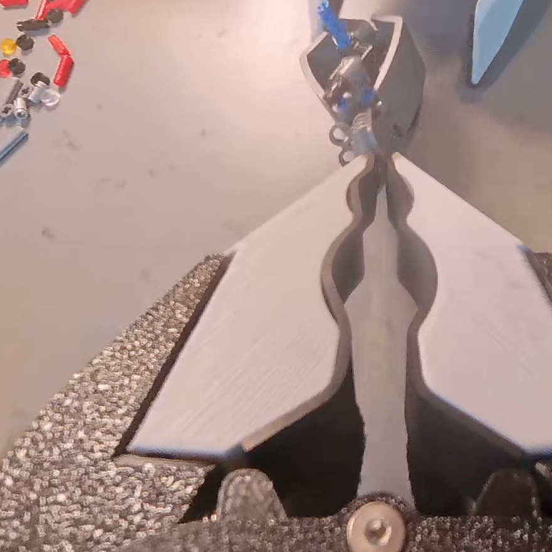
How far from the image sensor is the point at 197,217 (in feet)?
0.693

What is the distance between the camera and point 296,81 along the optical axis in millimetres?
212

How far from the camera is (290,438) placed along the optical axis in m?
0.070

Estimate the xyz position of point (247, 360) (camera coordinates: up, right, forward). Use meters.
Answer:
(-0.012, -0.003, 0.081)

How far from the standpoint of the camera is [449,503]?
0.480ft

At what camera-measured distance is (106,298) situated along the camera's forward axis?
217mm

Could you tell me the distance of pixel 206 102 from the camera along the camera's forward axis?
0.228 metres

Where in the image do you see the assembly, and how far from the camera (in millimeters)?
(370, 65), 156 millimeters

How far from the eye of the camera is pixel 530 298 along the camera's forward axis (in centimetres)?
8.1

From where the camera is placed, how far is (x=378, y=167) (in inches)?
5.21
